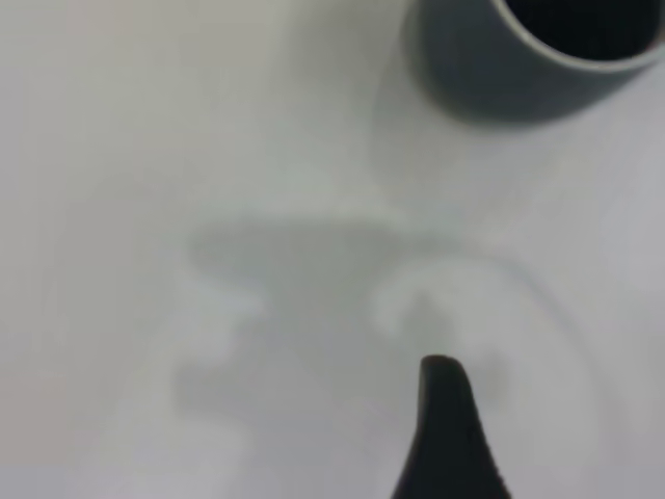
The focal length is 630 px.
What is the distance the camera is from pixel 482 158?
30.5cm

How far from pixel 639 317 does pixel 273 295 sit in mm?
177

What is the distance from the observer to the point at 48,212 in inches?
11.69

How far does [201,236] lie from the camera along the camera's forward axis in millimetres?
301

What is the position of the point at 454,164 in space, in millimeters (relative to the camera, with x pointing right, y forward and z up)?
(55, 305, 44)

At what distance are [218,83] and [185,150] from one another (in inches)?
1.38

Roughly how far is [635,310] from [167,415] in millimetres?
231

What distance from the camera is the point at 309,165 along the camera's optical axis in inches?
11.95

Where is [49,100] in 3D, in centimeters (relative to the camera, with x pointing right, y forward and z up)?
(-13.4, 29.6, 7.2)

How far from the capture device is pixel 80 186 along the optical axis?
11.71 inches

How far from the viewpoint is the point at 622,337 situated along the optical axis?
1.021 feet

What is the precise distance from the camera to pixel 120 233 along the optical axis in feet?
0.986

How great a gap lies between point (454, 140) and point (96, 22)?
0.176 m

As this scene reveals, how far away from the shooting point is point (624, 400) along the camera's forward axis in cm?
31.5
